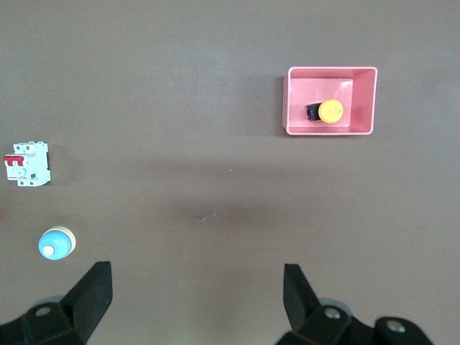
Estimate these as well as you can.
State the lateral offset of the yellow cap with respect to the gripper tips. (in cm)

Should be 19.3 cm to the right.

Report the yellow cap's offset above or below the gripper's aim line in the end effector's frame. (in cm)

Shift 11.1 cm up to line up.

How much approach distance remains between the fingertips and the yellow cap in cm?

31.6 cm.

